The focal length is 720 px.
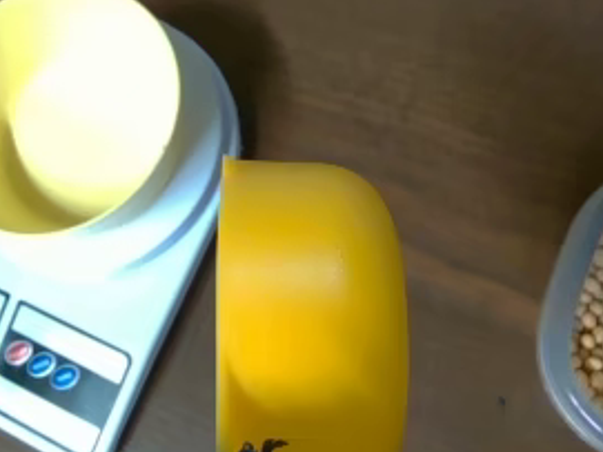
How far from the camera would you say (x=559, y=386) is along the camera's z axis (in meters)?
0.27

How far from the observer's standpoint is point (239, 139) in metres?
0.36

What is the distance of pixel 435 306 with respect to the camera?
1.145 ft

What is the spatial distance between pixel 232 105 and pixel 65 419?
174 millimetres

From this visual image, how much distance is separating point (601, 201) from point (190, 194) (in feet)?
0.56

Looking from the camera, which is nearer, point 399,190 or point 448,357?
point 448,357

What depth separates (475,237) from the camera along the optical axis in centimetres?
35.6

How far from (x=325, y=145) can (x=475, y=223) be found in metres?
0.08

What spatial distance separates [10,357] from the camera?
13.44 inches

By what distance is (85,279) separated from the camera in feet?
1.13

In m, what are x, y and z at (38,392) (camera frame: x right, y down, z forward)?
(-0.128, 0.082, 0.336)

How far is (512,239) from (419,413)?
0.304 ft

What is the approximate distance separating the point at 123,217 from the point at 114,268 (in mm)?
44

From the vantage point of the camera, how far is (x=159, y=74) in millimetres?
328

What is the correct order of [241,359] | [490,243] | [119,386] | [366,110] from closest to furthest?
[241,359]
[119,386]
[490,243]
[366,110]

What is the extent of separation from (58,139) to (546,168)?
0.772 feet

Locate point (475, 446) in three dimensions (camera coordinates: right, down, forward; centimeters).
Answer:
(7.7, 9.9, 33.0)

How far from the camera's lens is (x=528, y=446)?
0.33m

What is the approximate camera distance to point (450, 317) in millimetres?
347

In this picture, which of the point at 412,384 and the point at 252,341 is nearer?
the point at 252,341

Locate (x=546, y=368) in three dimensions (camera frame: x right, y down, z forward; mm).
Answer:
(87, 51, 270)

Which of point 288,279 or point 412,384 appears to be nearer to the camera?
point 288,279

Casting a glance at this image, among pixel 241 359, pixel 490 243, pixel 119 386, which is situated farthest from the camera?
pixel 490 243
